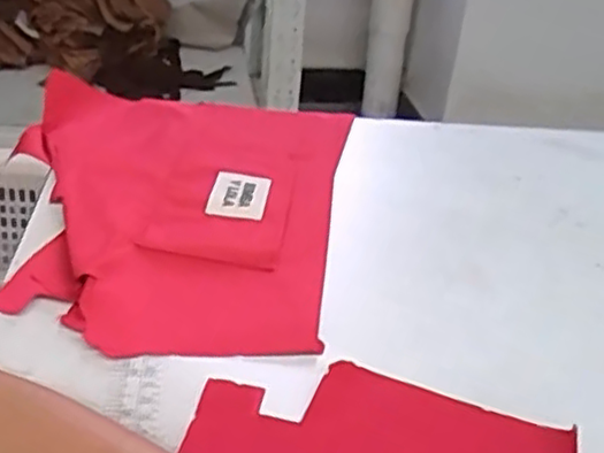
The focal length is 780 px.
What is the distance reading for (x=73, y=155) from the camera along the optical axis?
50.1 cm

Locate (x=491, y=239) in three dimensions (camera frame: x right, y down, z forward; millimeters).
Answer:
(123, 9, 501)

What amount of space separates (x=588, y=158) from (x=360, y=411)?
1.146 feet

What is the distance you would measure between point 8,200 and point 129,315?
0.421m

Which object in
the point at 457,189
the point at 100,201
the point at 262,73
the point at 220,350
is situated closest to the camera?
the point at 220,350

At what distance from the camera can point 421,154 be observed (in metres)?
0.576

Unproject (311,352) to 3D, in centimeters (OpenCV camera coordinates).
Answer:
(0.4, 6.1, 37.6)

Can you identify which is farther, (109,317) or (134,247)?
(134,247)

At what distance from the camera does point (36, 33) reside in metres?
2.009

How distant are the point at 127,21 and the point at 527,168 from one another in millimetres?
1639

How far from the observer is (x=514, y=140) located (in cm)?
60.7

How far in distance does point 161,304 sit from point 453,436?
6.21 inches

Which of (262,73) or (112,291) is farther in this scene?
(262,73)

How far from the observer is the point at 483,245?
496 mm

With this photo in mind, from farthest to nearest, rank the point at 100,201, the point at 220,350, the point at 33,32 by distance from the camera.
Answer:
the point at 33,32
the point at 100,201
the point at 220,350

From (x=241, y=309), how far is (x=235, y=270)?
0.031m

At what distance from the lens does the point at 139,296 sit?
0.396 m

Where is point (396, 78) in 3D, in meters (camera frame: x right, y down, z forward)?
(0.307, -0.481, 2.522)

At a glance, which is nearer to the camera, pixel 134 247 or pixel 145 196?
pixel 134 247

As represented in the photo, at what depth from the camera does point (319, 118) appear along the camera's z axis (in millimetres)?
607

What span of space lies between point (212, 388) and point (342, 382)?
0.197 feet

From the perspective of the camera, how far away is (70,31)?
1998mm

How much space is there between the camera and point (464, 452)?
1.115 ft
